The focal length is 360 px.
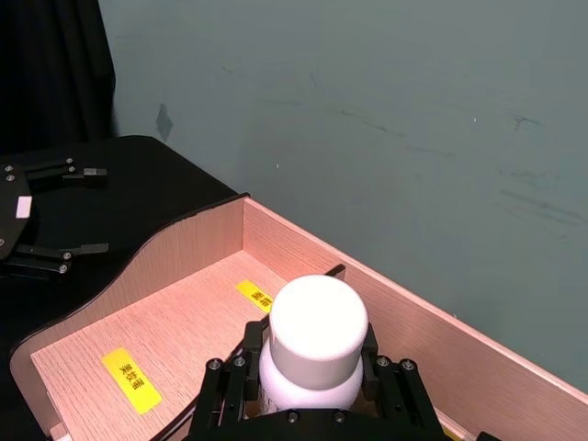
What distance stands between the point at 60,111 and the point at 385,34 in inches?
30.06

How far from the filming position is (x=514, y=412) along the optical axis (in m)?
0.196

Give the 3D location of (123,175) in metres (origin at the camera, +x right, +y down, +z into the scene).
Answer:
(-0.287, -0.077, 0.615)

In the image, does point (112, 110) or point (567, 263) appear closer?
point (567, 263)

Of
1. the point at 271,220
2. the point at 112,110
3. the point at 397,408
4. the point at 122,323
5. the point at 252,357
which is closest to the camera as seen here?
the point at 397,408

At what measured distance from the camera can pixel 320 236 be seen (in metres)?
0.497

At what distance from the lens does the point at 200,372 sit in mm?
223

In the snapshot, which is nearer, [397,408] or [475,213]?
[397,408]

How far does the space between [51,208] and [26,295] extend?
18.3 cm

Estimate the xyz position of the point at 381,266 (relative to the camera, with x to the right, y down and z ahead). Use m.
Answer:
(0.108, 0.055, 0.434)

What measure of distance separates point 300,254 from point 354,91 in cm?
20.5

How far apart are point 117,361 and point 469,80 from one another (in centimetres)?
33.8

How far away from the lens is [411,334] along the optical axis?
0.746ft

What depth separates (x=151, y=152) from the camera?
2.321 feet

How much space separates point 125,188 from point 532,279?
0.557 m

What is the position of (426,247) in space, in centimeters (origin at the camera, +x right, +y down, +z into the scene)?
(14.2, 2.8, 38.0)

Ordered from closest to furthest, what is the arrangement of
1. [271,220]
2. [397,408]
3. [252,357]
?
[397,408]
[252,357]
[271,220]

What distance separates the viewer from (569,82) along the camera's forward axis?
0.254 meters

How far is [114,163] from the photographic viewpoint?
649 mm

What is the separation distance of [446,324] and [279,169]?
1.151 feet

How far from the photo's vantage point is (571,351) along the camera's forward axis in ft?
1.014

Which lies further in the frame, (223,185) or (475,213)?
(223,185)

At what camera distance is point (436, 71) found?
0.316 meters
